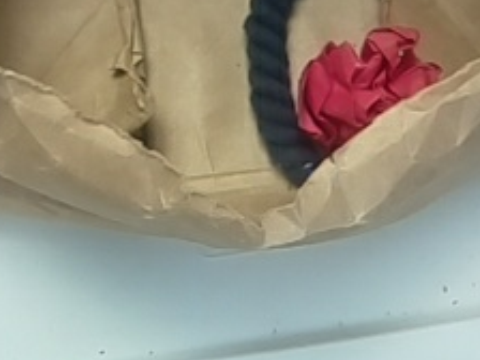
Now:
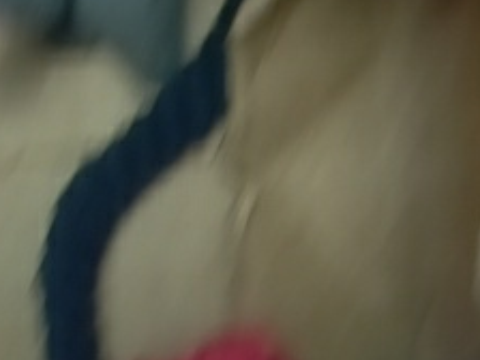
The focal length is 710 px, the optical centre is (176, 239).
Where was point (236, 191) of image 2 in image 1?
out of view
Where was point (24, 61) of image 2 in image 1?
out of view
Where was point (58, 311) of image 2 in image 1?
[261, 39]
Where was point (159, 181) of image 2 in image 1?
out of view
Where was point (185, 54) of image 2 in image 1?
out of view
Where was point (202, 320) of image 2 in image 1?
hidden
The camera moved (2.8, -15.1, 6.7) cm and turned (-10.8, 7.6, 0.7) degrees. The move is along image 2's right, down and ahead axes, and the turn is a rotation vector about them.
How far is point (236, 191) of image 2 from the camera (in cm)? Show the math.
In image 1: out of view, so can't triangulate
Estimated depth ≈ 20.9 cm
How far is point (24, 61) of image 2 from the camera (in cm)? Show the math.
In image 1: out of view, so can't triangulate
Estimated depth ≈ 19.9 cm
